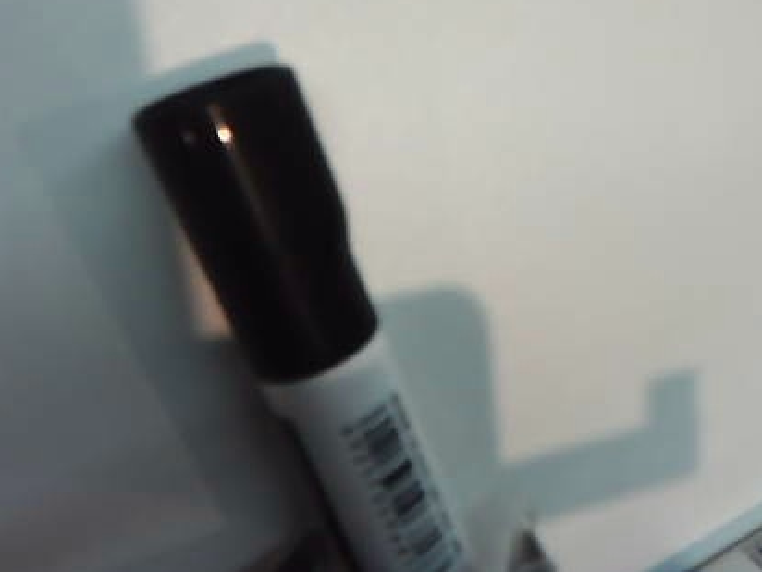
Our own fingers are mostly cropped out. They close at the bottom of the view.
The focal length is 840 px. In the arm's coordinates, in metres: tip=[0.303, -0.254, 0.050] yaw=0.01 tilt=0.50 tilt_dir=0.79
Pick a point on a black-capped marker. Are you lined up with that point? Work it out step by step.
Black-capped marker: pixel (233, 147)
Going straight down, the gripper lands at: (415, 555)
Error right in the picture ≈ -0.020 m
Error up in the picture ≈ 0.047 m
Picture right, in the arm's axes = (cos(yaw), sin(yaw)) = (cos(0.01), sin(0.01)) = (1.000, 0.010)
Picture up, in the arm's axes = (-sin(yaw), cos(yaw)) = (-0.010, 1.000)
Move = error right × picture right + error up × picture up = -0.020 × (1.000, 0.010) + 0.047 × (-0.010, 1.000) = (-0.020, 0.047) m
Goal = tip + move = (0.303, -0.254) + (-0.020, 0.047) = (0.283, -0.207) m
Distance to move = √((-0.020)² + 0.047²) = 0.051 m
Lined up (within 0.02 m)? 0.051 ≥ 0.02, so no
